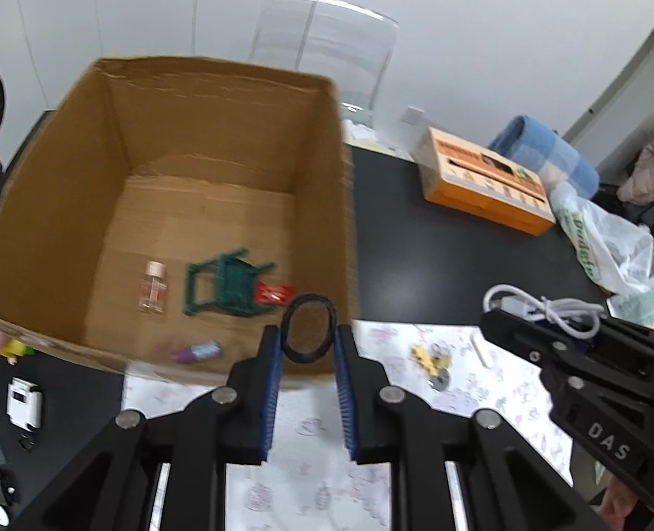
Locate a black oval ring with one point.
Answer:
[308, 329]

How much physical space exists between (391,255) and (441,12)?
3.367 ft

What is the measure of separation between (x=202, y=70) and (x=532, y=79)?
147.9 cm

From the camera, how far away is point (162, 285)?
360 millimetres

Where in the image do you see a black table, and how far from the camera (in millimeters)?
[446,241], 545 millimeters

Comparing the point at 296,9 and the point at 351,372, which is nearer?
the point at 351,372

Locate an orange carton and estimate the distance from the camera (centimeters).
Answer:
(487, 182), 55.1 centimeters

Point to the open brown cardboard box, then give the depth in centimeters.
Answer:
(176,199), 41.3 centimeters

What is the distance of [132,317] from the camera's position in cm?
33.4

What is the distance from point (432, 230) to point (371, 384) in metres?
0.500

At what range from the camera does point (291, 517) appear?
0.989 feet

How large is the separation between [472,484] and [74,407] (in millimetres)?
429

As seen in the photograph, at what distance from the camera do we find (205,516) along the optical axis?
0.043 meters

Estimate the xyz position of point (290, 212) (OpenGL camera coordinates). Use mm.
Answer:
(-53, 77, -457)

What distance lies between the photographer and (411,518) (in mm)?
44

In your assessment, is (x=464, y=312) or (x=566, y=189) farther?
(x=566, y=189)

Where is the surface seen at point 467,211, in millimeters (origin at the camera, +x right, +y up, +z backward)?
(285, 105, -591)

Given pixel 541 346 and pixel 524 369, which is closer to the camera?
pixel 541 346

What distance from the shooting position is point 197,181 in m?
0.433

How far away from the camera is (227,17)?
2.785ft

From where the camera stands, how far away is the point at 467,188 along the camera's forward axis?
528mm
